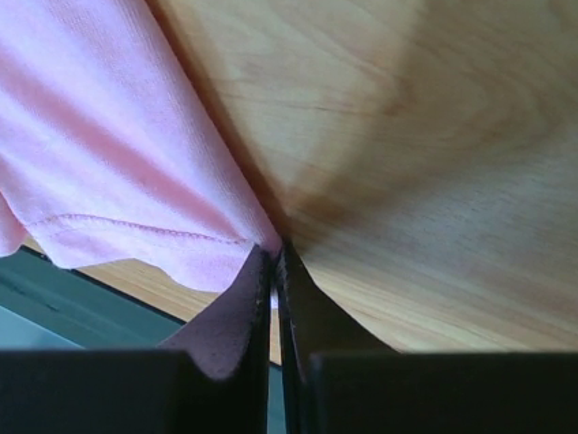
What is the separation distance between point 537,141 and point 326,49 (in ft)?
0.125

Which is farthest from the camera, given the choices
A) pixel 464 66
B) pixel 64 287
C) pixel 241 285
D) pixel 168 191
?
pixel 64 287

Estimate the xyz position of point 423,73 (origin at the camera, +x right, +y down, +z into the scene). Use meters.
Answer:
(0.022, -0.023, 0.085)

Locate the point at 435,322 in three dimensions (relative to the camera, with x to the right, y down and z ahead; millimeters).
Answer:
(40, 29, 148)

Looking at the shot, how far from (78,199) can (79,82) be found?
5.3cm

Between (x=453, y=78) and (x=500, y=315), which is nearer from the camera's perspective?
(x=453, y=78)

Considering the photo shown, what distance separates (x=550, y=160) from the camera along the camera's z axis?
8.8cm

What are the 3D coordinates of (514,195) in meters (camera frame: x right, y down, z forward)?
(0.042, -0.004, 0.098)

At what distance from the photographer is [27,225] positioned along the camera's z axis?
178mm

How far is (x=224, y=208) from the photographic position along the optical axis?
12.8 cm

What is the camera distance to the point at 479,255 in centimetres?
11.6

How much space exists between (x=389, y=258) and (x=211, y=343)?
63mm

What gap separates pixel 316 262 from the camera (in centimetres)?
14.8

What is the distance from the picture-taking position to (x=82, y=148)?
0.127 metres

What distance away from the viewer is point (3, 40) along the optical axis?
0.110m

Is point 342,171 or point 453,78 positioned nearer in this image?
point 453,78

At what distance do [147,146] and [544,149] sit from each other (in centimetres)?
8.2

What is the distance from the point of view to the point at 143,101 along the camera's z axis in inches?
4.24

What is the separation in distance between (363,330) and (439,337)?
73mm

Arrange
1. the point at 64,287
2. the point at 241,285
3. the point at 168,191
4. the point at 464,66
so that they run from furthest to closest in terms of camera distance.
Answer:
the point at 64,287 → the point at 168,191 → the point at 241,285 → the point at 464,66

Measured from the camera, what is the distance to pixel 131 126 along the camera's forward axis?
11.6cm

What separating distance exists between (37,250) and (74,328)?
8.7 centimetres

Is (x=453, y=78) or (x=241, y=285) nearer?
(x=453, y=78)
